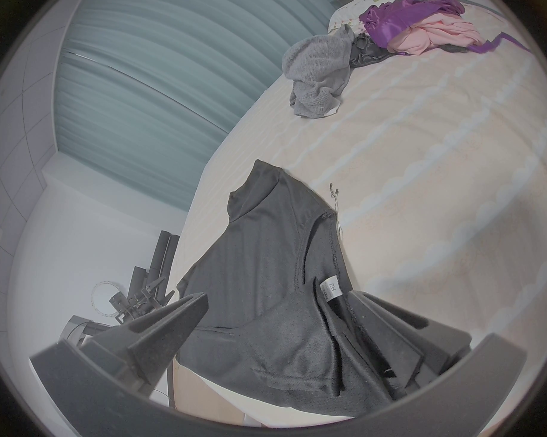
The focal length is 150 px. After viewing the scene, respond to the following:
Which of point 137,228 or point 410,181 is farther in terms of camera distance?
point 137,228

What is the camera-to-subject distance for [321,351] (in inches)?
4.20

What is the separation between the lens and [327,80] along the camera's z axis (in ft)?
0.767

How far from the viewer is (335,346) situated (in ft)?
0.337

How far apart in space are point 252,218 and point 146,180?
254.2 centimetres

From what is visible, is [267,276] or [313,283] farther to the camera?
[267,276]

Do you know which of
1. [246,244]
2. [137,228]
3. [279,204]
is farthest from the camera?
[137,228]

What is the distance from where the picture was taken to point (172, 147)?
5.143 ft

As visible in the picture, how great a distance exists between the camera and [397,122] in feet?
0.467

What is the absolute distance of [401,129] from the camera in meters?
0.137

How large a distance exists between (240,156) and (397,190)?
54.2 cm

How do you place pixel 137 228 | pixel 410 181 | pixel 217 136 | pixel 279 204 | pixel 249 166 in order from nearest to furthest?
pixel 410 181, pixel 279 204, pixel 249 166, pixel 217 136, pixel 137 228

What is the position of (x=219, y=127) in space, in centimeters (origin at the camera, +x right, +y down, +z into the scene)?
(-55.8, -93.5, 140.7)

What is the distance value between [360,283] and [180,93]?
5.996 feet

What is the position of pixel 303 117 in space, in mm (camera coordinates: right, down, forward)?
(69, -231, 315)

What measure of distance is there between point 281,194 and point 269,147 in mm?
201

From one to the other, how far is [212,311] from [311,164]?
34.8cm

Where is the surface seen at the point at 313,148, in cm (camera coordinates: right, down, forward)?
(6.9, -12.0, 24.9)

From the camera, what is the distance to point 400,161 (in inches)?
5.17

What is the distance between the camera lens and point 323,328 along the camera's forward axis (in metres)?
0.116

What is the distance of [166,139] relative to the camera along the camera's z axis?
1467 millimetres

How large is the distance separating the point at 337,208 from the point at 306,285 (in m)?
0.094

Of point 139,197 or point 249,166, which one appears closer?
point 249,166
